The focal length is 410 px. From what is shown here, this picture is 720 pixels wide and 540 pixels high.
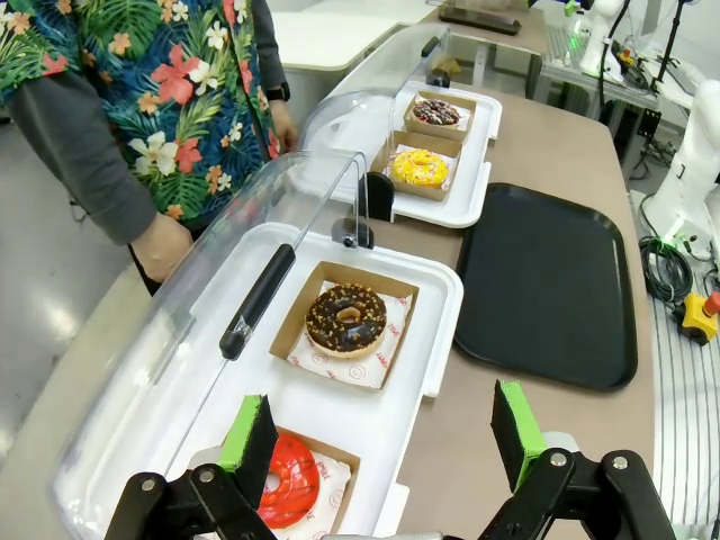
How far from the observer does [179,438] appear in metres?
0.390

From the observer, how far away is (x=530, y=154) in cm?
74.5

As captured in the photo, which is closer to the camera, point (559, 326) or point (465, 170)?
point (559, 326)

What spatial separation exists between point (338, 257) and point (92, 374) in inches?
51.29

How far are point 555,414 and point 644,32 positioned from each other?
2.051 meters

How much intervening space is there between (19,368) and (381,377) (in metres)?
1.766

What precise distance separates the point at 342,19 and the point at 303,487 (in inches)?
66.76

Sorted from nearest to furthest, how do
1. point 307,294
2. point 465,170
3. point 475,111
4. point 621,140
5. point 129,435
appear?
1. point 129,435
2. point 307,294
3. point 465,170
4. point 475,111
5. point 621,140

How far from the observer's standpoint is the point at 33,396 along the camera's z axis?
4.057 ft

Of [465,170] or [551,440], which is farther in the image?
[465,170]

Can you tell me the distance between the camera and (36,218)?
1916 millimetres

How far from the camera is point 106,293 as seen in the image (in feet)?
5.142

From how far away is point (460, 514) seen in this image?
34.6 centimetres

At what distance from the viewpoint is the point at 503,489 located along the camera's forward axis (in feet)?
1.181

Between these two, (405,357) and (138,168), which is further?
(138,168)

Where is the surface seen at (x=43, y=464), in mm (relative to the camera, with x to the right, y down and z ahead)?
(-1139, 677, 1033)

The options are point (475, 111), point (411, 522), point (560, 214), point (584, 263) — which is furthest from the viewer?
point (475, 111)

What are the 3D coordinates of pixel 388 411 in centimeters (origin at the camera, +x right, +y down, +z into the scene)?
(3.1, 14.4, 41.9)

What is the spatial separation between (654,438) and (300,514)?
415 mm

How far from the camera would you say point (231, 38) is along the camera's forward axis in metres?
0.538

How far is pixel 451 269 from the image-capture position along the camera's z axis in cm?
52.1

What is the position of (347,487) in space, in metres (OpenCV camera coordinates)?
(-0.012, 0.203, 0.356)

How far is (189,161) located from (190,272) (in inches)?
10.57
